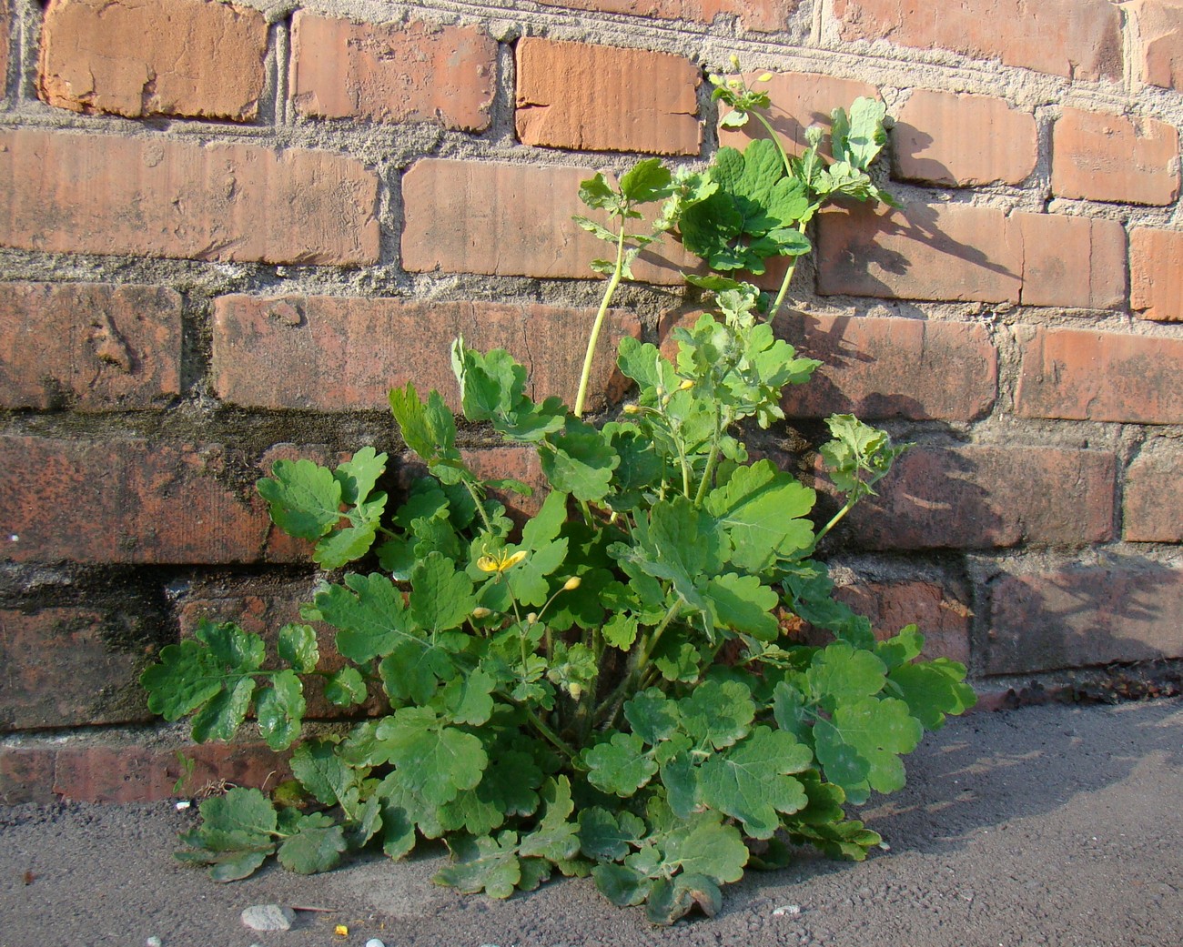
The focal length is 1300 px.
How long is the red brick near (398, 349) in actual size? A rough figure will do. 10 in
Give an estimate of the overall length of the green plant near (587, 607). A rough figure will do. 21 in
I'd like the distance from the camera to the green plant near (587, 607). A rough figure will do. 28 in
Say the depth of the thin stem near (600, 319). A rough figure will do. 30 in
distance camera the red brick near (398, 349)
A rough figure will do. 30 in
